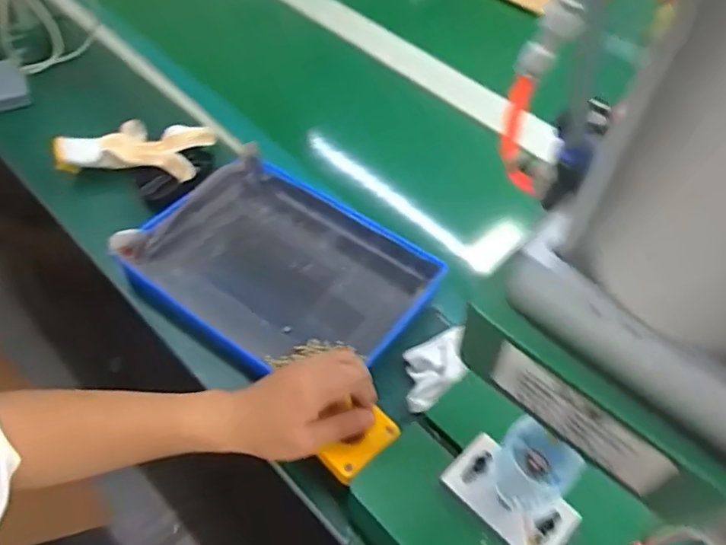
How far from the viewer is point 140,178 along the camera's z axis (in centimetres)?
79.7

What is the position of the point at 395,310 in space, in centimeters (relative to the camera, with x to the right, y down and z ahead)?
(3.6, 4.3, 66.5)

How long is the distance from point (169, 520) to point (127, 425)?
864 mm

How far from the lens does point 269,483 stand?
136.8 centimetres

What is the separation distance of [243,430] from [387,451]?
0.126 metres

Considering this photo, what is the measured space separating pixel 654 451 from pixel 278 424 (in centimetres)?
32.5

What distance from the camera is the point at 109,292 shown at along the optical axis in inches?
62.90

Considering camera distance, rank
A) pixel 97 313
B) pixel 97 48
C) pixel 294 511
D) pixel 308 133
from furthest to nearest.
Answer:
pixel 308 133 → pixel 97 313 → pixel 294 511 → pixel 97 48

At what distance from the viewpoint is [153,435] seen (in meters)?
0.501

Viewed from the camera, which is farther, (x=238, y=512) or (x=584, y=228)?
(x=238, y=512)

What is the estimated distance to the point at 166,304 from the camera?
2.113 ft

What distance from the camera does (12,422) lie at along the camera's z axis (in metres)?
0.486

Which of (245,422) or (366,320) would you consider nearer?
(245,422)

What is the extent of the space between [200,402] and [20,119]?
2.103 ft

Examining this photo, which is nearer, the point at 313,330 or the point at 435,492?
the point at 435,492

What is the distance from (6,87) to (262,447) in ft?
2.419

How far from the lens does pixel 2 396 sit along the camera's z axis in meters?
0.506

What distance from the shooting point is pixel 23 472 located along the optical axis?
1.647ft

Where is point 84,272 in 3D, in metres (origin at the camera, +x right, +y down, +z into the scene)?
(-0.755, 0.001, 1.597)

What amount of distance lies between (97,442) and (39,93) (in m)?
0.660

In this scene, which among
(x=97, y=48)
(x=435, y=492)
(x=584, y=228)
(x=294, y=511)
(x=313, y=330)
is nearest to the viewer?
(x=584, y=228)

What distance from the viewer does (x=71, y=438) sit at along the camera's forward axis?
1.618ft

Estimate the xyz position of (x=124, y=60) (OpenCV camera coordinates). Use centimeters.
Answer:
(-38.8, -34.5, 96.1)
